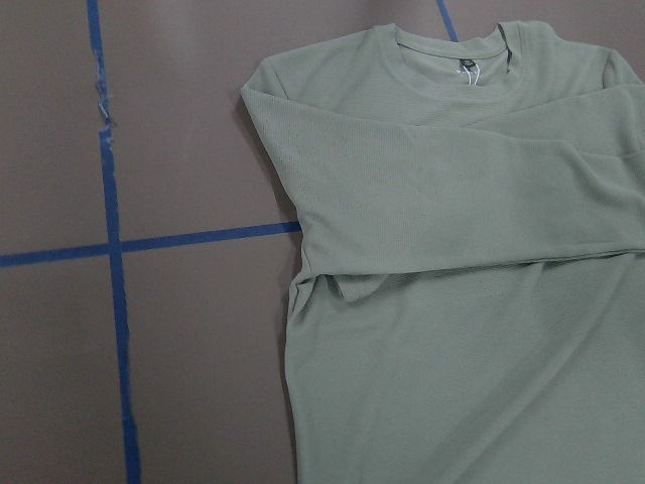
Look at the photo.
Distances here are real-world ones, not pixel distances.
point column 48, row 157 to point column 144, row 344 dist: 181 mm
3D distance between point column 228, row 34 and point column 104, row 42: 120 mm
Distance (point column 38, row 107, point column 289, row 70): 236 mm
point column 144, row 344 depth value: 367 mm
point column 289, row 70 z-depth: 487 mm
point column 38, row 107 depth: 411 mm
